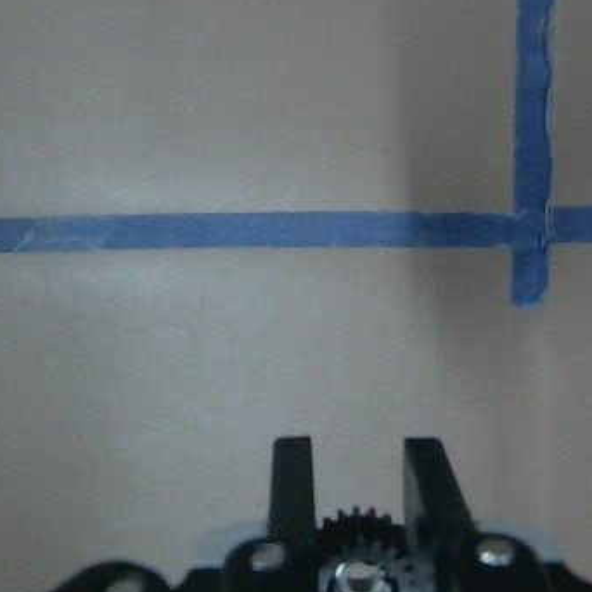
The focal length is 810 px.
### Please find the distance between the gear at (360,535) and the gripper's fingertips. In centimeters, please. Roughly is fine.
1 centimeter

